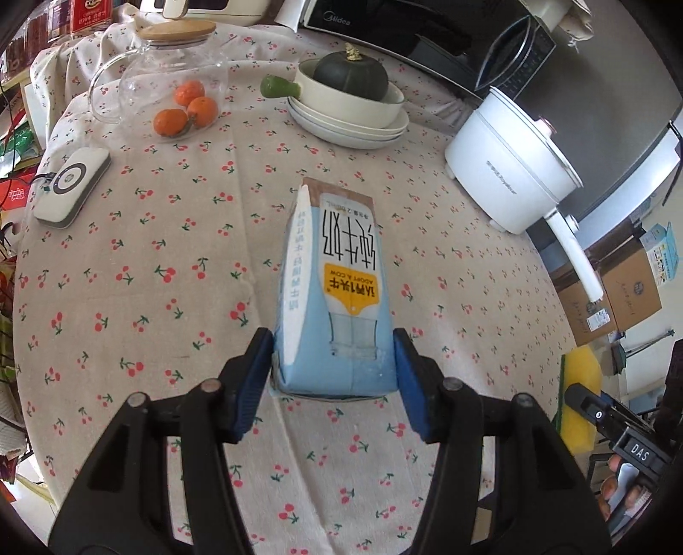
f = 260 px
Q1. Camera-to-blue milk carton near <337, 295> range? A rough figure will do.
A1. 11 cm

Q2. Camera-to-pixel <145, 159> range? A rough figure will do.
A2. 20 cm

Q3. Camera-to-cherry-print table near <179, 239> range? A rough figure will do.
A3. 18 cm

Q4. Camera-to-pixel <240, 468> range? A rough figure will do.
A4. 13 cm

